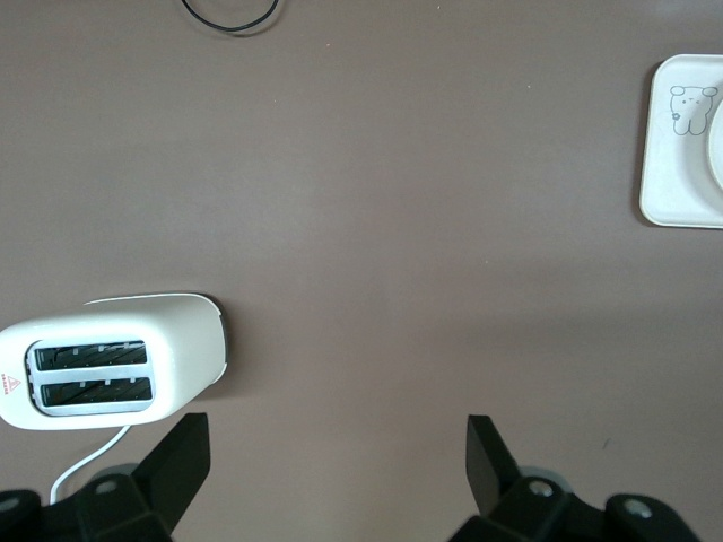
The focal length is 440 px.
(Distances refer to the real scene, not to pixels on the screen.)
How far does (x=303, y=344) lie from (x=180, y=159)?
1.024 ft

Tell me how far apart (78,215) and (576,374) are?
743 mm

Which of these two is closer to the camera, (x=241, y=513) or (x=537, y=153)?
(x=537, y=153)

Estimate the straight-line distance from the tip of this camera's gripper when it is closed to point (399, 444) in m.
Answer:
0.504

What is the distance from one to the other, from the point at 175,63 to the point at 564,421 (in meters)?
0.739

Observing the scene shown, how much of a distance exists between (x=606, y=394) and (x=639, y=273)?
175mm

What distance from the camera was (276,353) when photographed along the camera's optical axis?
62.8 centimetres

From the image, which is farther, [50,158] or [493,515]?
[50,158]

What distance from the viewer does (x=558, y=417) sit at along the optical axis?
618 mm

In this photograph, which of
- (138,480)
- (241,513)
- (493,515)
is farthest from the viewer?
(241,513)

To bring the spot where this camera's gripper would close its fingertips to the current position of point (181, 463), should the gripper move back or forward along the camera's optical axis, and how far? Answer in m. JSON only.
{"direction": "back", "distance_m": 0.036}

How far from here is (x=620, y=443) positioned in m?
0.617

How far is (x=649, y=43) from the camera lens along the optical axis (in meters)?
0.570

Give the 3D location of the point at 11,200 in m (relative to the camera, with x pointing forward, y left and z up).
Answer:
(0.624, 0.508, 0.108)

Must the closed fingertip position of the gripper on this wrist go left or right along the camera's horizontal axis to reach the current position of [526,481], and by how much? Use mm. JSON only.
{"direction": "right", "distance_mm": 51}

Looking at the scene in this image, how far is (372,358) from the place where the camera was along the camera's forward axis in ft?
2.041

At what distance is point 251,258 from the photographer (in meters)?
0.617

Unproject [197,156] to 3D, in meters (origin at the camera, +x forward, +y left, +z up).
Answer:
(0.608, 0.234, 0.167)

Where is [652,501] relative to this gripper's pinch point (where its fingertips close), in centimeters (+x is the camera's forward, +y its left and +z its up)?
(-6.7, -7.5, 1.2)

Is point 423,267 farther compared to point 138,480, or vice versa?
point 423,267

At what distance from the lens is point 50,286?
63.3cm

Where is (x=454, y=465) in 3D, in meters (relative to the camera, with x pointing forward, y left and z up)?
(0.630, -0.130, -0.275)

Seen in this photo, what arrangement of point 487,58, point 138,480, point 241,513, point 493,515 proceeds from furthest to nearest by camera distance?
point 241,513, point 487,58, point 138,480, point 493,515

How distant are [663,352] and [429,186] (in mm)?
399

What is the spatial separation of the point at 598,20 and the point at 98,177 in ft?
2.339

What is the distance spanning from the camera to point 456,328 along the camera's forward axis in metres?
0.614

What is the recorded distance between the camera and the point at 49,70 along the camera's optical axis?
60.5cm
